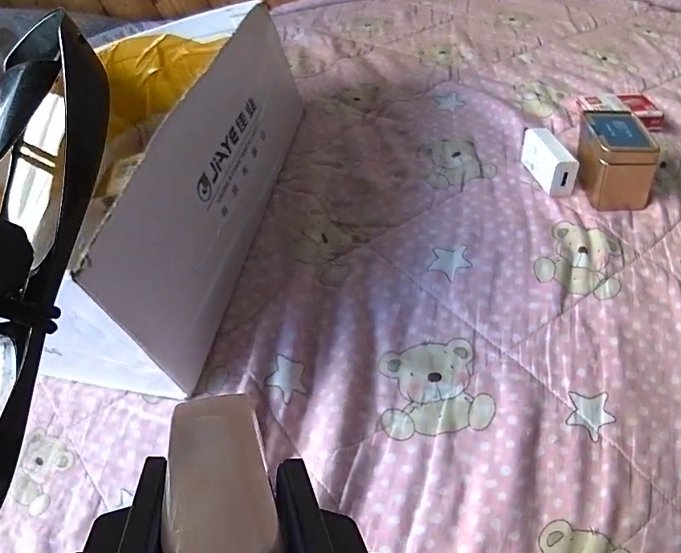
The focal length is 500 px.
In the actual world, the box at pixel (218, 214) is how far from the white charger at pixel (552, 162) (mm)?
The segment joining the box at pixel (218, 214) and the white charger at pixel (552, 162) has a length of 226 mm.
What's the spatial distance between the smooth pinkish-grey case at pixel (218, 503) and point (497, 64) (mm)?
The segment joining the smooth pinkish-grey case at pixel (218, 503) and point (497, 64) has a length of 481 mm.
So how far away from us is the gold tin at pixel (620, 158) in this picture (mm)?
Measured from the camera, the gold tin at pixel (620, 158) is 278 mm away.
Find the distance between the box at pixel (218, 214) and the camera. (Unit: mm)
The box at pixel (218, 214) is at a depth of 307 mm.
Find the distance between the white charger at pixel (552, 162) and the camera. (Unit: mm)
The picture puts the white charger at pixel (552, 162) at a depth of 310 mm.
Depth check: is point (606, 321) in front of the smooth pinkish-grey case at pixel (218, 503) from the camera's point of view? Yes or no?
no
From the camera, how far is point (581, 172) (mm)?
By my estimate, point (581, 172) is 323 mm from the camera.
